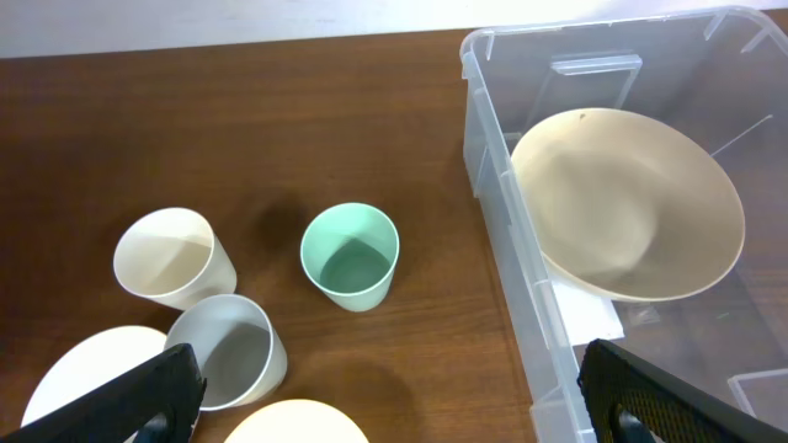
Q: Relative to my fingertips, how far to the side is the yellow plate located at <296, 423>? Answer in inches. Return JSON. Count right as positive.
A: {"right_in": -3.0}
Q: Should you shift left or right to be lined up with the grey cup located at <228, 351>? Return JSON.
A: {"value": "left"}
Q: Fingertips to the cream cup located at <172, 256>: how far? Answer in inches. Return JSON.
A: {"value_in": 13.1}
Q: Teleop check — nudging the hand 4 in forward, would it still be short of the white plate located at <74, 382>? Return JSON.
A: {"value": true}
Q: What lateral offset separates the mint cup located at <351, 256> from the gripper's fingertips? Answer in inches. Return JSON. Positive means right.
A: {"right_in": -1.6}
